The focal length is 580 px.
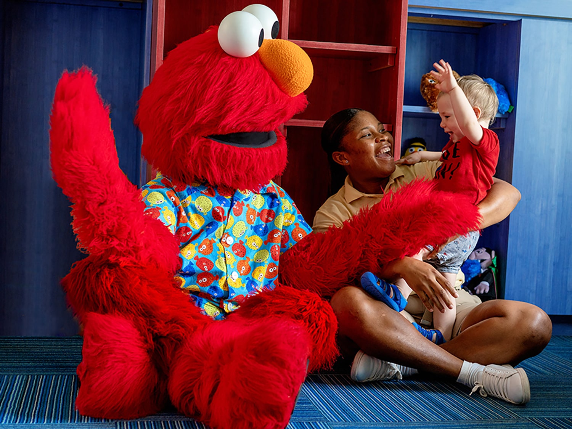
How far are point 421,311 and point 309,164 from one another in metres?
0.71

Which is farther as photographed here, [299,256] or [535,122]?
[535,122]

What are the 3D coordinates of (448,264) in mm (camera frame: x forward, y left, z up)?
(1691, -470, -146)

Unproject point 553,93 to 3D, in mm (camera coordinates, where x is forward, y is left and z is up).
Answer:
(2248, -1029, 466)

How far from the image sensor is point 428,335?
1625 millimetres

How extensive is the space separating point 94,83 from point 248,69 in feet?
1.10

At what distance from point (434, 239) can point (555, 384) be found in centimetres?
61

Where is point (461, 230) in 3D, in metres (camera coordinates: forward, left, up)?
(1.39, -0.42, -0.04)

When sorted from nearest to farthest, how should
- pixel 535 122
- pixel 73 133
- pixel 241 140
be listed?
pixel 73 133 < pixel 241 140 < pixel 535 122

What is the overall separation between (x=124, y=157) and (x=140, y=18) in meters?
0.54

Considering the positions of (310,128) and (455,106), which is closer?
(455,106)

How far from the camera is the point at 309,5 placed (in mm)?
2170

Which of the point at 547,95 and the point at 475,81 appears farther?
the point at 547,95

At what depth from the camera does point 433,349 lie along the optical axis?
1.45 m

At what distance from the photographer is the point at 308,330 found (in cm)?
129

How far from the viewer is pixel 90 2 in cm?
223

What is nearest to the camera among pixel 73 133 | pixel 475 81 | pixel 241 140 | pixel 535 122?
pixel 73 133

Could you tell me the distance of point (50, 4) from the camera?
2.21 metres

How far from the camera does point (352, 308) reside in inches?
55.3

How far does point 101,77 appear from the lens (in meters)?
2.27

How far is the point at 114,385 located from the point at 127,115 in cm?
142

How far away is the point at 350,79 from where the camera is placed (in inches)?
87.8

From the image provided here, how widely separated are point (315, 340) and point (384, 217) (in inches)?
13.7
